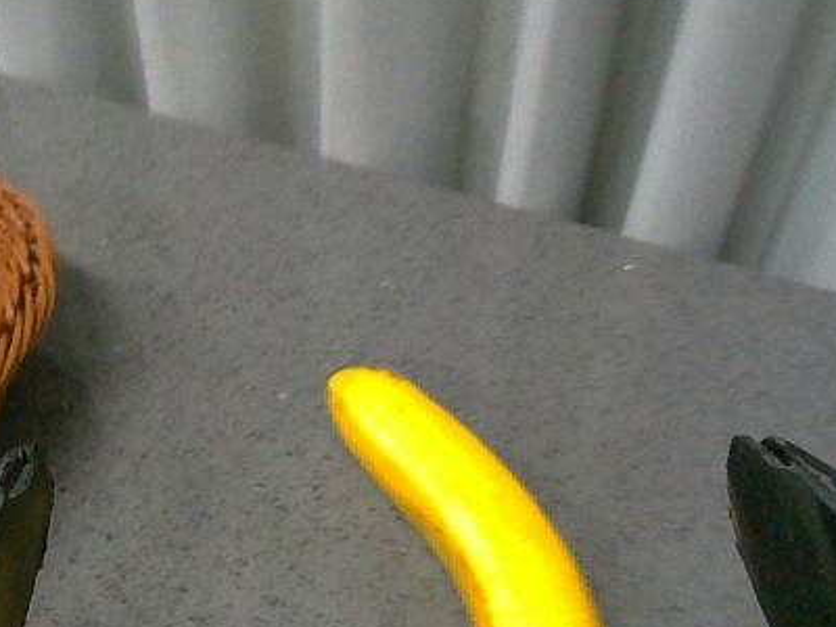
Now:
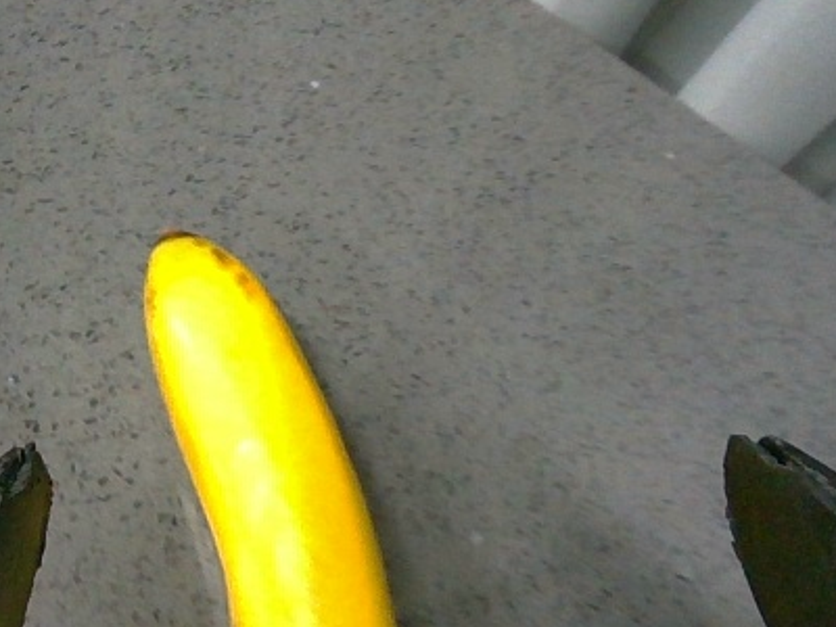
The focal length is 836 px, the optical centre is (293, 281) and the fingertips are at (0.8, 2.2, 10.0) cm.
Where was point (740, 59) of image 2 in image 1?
[649, 196]
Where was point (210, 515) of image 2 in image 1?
[416, 521]
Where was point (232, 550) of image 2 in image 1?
[438, 535]
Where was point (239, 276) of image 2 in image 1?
[388, 376]
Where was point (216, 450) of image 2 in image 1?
[411, 465]
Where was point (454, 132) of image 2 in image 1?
[484, 288]
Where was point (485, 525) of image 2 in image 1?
[595, 500]
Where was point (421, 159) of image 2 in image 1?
[469, 308]
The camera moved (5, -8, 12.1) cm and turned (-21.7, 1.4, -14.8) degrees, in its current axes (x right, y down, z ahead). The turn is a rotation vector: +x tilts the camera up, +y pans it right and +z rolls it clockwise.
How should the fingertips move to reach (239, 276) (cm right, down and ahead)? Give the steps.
In image 1: (388, 376)
Lens distortion: small
With the camera's turn undone = (388, 376) rotated by (21.7, -1.4, 14.8) degrees = (383, 77)
Disparity in y = 77 - 276 = -199 px
Pixels from centre = 77 - 281 = -204 px
Depth = (focal length · move down - pixels from centre · move ahead) / disparity = (836 · (-8) - (-204) · 12.1) / (-199) = (-6688 - (-2468.4)) / (-199) = -4219.6 / (-199) = 21.2 cm
Right of the camera = (x - centre x) · depth / focal length = (239 - 293) · 21.2 / 836 = -1.4 cm
Down from the camera = (y - centre y) · depth / focal length = (276 - 281) · 21.2 / 836 = -0.1 cm
Offset = (right, down, depth) - fingertips = (-1.4, -0.1, 21.2) - (0.8, 2.2, 10.0) = (-2.2, -2.3, 11.2) cm
Would the fingertips close on that exact spot? no
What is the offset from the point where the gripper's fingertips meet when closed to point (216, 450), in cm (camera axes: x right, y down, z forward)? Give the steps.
In image 1: (411, 465)
Lens distortion: small
With the camera's turn undone = (411, 465) rotated by (21.7, -1.4, 14.8) degrees = (379, 169)
Disparity in y = 169 - 450 = -281 px
Pixels from centre = 169 - 281 = -112 px
Depth = (focal length · move down - pixels from centre · move ahead) / disparity = (836 · (-8) - (-112) · 12.1) / (-281) = (-6688 - (-1355.2)) / (-281) = -5332.8 / (-281) = 19.0 cm
Right of the camera = (x - centre x) · depth / focal length = (216 - 293) · 19.0 / 836 = -1.8 cm
Down from the camera = (y - centre y) · depth / focal length = (450 - 281) · 19.0 / 836 = 3.8 cm
Offset = (right, down, depth) - fingertips = (-1.8, 3.8, 19.0) - (0.8, 2.2, 10.0) = (-2.6, 1.6, 9.0) cm
Would the fingertips close on that exact spot? no
